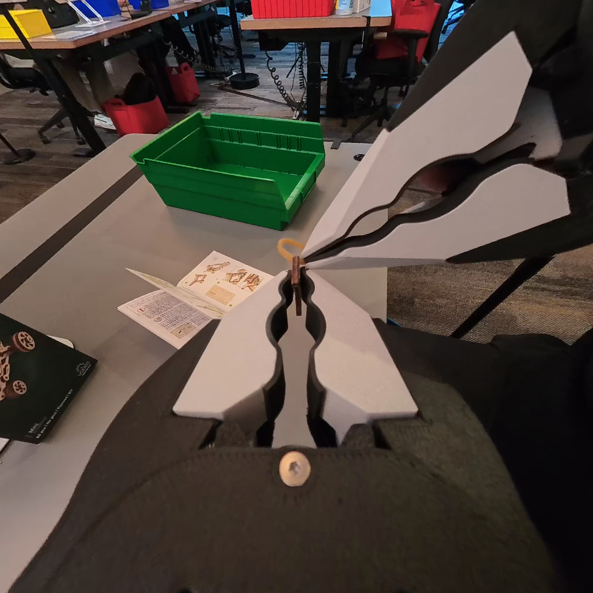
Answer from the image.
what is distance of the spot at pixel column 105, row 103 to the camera about 2166 mm
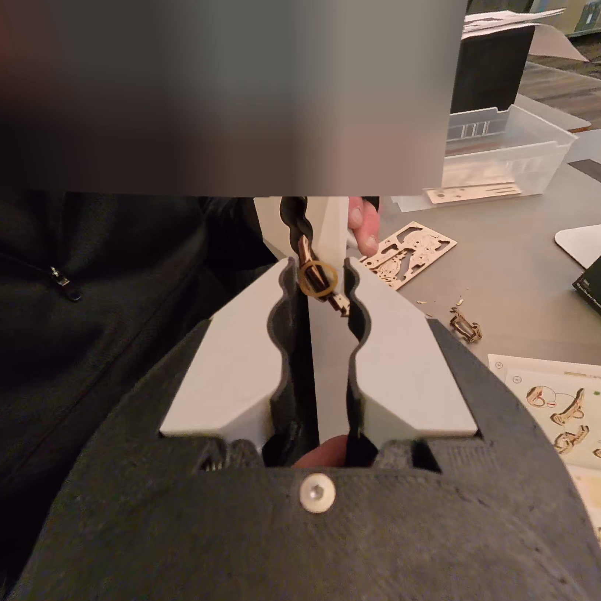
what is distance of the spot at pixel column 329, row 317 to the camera about 412 mm
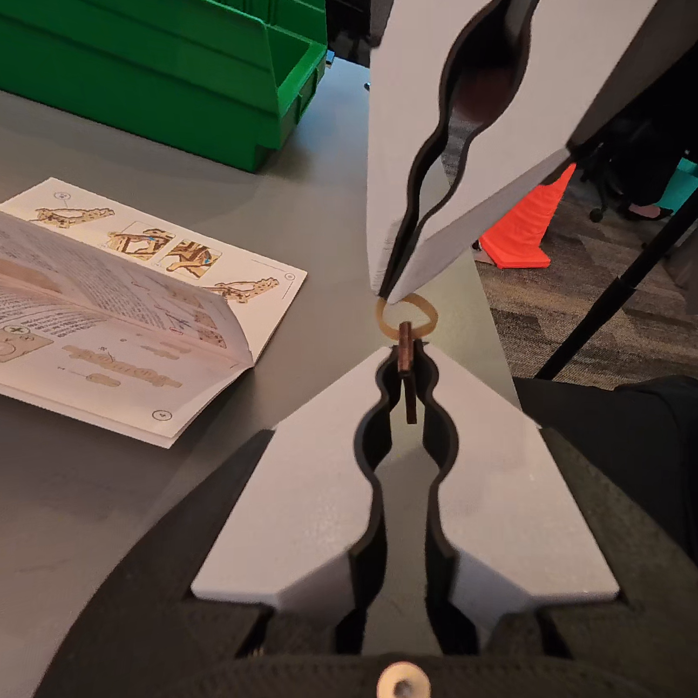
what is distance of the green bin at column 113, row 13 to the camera about 308 mm
